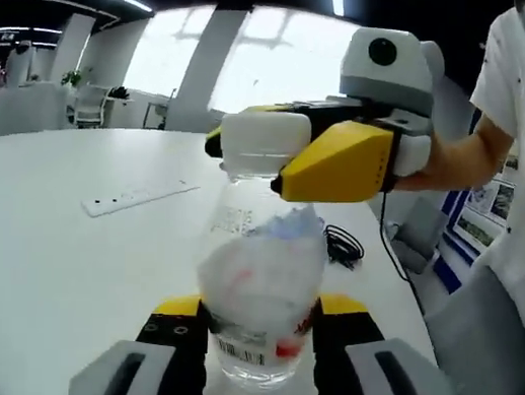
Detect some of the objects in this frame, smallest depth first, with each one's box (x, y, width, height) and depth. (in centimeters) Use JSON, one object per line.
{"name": "white power strip", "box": [82, 180, 117, 37], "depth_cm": 26.1}
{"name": "black coiled cable", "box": [323, 224, 42, 46], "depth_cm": 45.4}
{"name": "gray chair", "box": [390, 197, 58, 77], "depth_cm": 169.8}

